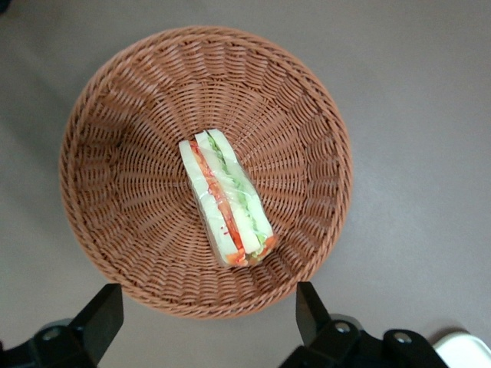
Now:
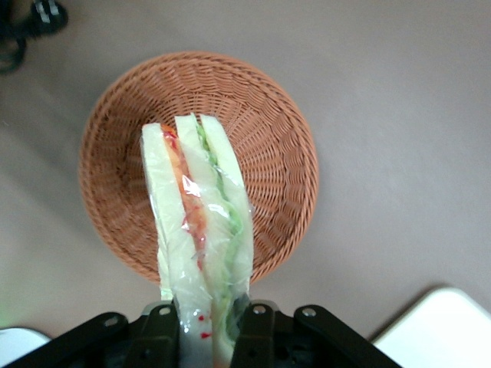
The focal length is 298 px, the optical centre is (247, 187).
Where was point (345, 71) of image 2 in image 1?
[385, 82]
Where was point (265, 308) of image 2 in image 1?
on the gripper
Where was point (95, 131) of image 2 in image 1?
[91, 104]
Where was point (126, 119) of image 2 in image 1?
[130, 97]
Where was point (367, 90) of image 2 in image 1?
[405, 105]
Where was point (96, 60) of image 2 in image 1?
[101, 24]
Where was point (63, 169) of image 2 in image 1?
[37, 149]
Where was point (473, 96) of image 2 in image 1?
out of view
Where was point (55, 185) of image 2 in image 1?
[23, 166]
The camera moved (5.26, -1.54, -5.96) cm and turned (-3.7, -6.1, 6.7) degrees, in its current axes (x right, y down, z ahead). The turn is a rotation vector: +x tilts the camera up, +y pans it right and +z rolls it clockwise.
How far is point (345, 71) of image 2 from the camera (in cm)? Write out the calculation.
Same point in image 1: (385, 82)
Lens distortion: small
Corrected for the turn = (385, 82) rotated by (3.7, 6.1, -6.7) degrees = (414, 34)
Disparity in x = 414 - 345 = 69 px
Pixels from centre = 414 - 247 = 167 px
Depth = (focal length * move right - pixels from centre * move ahead) / disparity = (298 * 5.26 - 167 * (-5.96)) / 69 = (1567.48 - (-995.32)) / 69 = 2562.8 / 69 = 37.1 cm
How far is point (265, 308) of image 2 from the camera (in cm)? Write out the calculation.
Same point in image 1: it moves with the camera, so can't triangulate
Depth by eye ~ 11.7 cm
